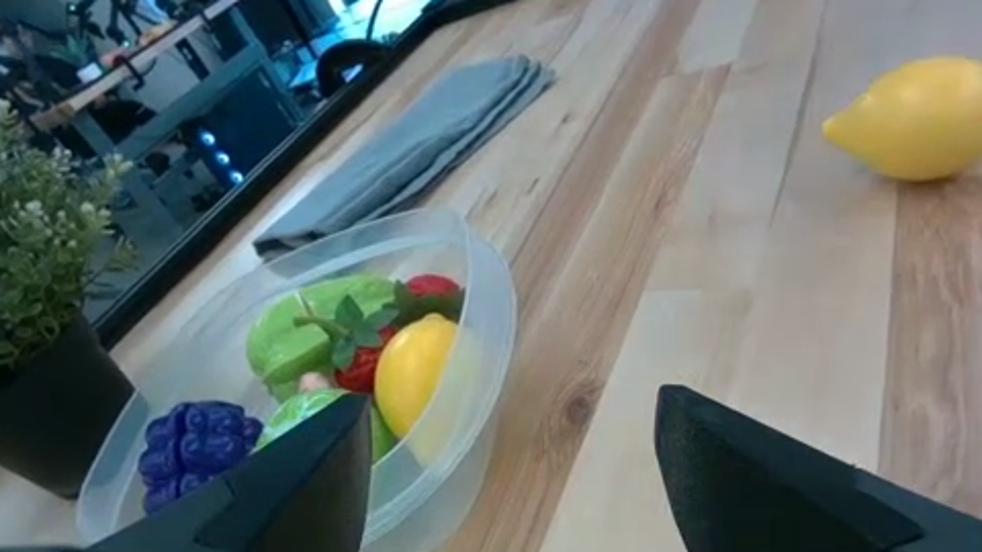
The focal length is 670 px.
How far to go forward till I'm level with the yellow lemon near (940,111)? 14.7 cm
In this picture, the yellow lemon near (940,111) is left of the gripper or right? right
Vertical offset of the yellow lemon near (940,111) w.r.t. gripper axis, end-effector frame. 4.0 cm up
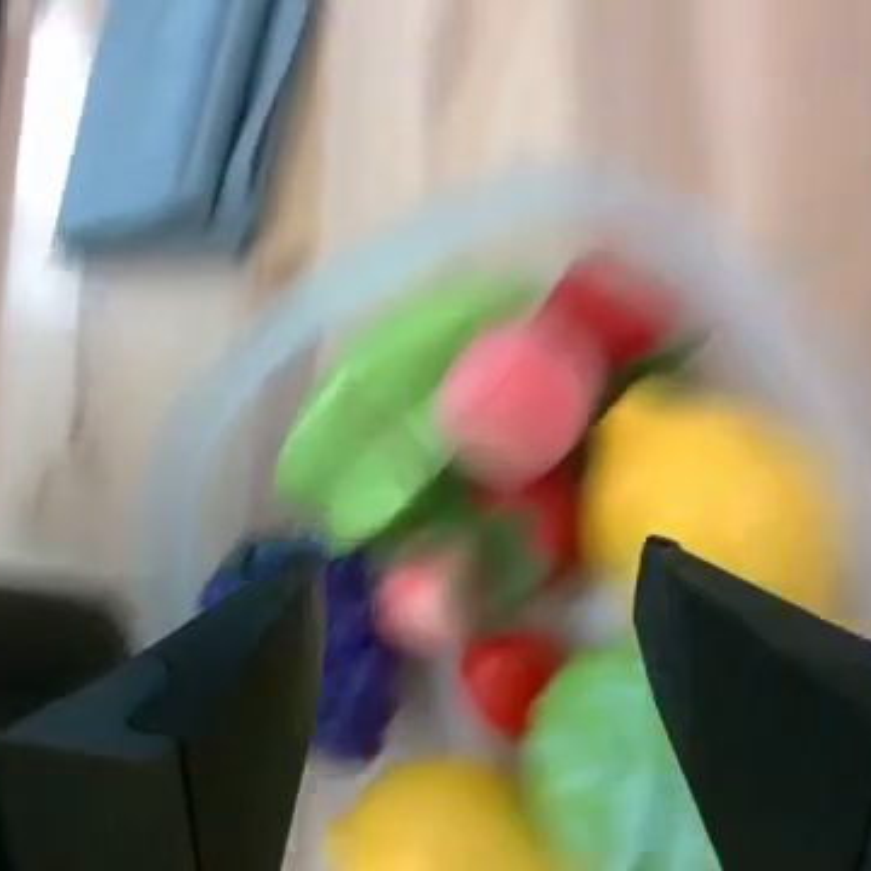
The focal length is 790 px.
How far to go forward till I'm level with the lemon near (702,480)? 3.6 cm
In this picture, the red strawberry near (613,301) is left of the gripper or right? right
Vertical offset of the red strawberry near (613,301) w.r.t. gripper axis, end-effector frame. 2.7 cm up
